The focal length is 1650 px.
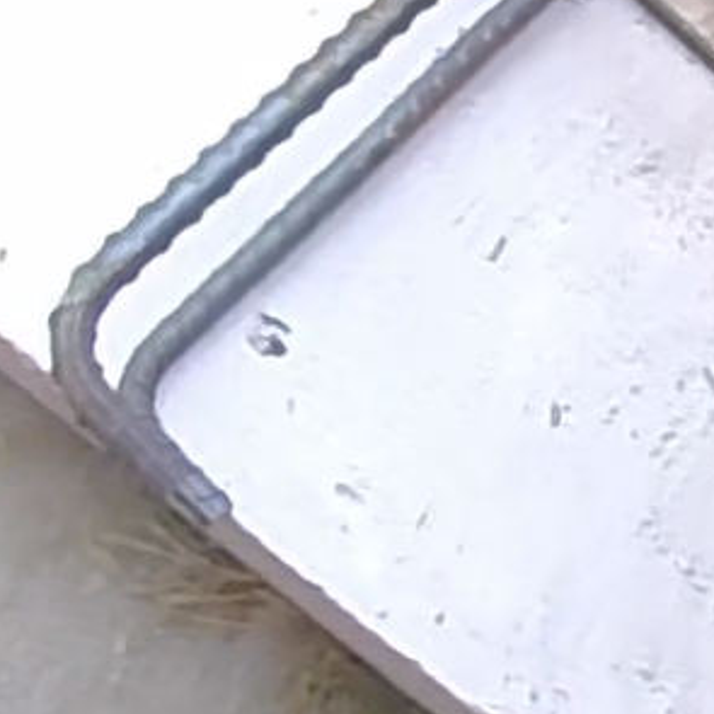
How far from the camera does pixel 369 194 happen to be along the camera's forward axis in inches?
18.77

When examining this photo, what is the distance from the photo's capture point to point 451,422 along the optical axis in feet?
1.51

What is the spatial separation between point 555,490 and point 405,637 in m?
0.06

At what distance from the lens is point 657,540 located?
0.45 meters

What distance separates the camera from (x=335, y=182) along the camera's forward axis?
0.46 metres

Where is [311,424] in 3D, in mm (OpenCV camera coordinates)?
(-13, 19, 459)

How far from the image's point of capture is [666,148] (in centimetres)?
48.4

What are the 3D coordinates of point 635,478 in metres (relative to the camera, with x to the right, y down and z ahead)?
(0.077, 0.034, 0.458)

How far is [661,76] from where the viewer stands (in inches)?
19.25

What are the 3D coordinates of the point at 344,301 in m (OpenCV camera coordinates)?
(-0.003, -0.016, 0.468)

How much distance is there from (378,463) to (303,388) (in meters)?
0.03

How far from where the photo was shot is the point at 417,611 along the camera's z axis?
1.465 feet

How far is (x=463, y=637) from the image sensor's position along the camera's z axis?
1.461 feet

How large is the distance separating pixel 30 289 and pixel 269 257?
6.9cm

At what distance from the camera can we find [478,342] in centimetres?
46.6

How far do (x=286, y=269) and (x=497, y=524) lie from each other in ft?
0.31

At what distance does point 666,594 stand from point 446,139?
0.14 meters

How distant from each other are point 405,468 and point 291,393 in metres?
0.04
